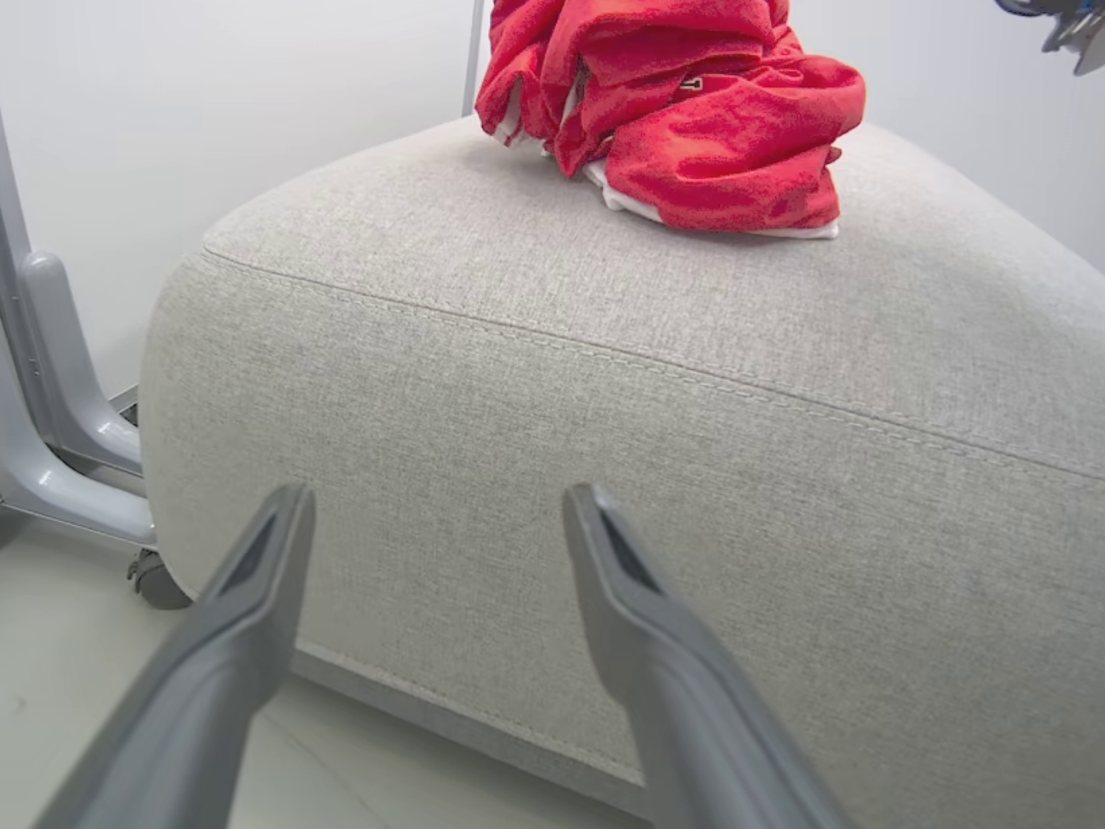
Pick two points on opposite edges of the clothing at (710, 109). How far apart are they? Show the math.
Actual size ≈ 18.5 cm
Edge pixels: (477, 91), (860, 121)
Size in the image = √((860 - 477)² + (121 - 91)²) = 384 px
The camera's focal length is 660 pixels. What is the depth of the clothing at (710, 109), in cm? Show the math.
Distance = focal length · actual size / size in the image = 660 · 18.5 / 384 = 31.8 cm
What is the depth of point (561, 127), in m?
0.34
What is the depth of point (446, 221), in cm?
31.8
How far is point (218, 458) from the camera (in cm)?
33.4
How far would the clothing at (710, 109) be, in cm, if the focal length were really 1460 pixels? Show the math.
Distance = focal length · actual size / size in the image = 1460 · 18.5 / 384 = 70.3 cm
